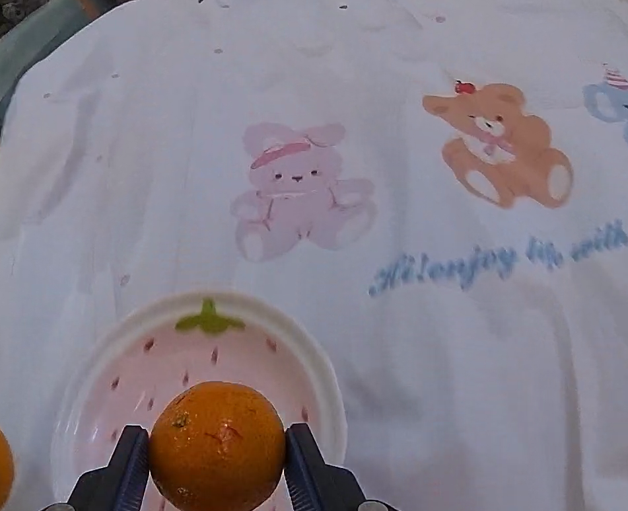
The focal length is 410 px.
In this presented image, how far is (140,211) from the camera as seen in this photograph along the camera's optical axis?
34.7 cm

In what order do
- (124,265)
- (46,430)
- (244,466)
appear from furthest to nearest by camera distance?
(124,265) → (46,430) → (244,466)

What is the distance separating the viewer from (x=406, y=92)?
33.7 centimetres

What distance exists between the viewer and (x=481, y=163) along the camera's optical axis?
27.4 centimetres

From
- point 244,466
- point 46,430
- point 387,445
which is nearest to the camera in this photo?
point 244,466

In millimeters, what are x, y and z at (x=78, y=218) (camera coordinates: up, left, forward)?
(46, 234, 364)

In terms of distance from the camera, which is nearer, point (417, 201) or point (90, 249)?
point (417, 201)

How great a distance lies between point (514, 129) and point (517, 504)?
0.836 ft

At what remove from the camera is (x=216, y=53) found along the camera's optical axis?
448 mm

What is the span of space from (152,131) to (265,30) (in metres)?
0.20

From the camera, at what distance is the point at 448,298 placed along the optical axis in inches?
9.00

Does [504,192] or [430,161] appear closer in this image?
[504,192]

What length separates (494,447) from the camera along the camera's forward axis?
0.578 ft

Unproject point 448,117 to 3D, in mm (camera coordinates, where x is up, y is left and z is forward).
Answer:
(114, -113, 307)

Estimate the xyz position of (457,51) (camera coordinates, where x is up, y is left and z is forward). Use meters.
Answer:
(0.205, -0.152, 0.353)

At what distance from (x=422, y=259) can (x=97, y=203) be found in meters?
0.32

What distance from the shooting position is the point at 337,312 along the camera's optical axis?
0.812ft

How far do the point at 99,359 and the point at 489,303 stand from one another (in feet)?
0.85

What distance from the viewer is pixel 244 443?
0.10m

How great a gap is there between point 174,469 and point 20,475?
0.756ft

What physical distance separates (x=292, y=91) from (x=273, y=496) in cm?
35.3

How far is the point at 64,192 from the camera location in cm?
38.4

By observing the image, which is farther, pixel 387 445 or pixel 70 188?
pixel 70 188
